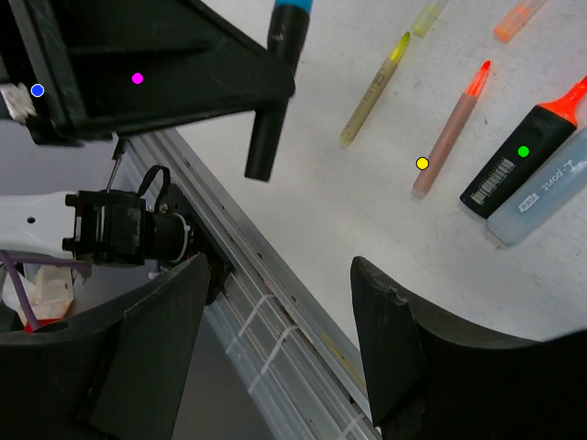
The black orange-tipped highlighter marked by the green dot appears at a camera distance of twenty-two centimetres.
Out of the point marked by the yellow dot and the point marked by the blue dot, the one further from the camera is the point marked by the yellow dot.
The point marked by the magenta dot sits twelve centimetres from the camera.
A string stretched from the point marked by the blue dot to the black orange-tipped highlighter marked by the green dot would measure twenty-five centimetres.
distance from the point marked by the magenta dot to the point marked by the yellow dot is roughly twenty-two centimetres
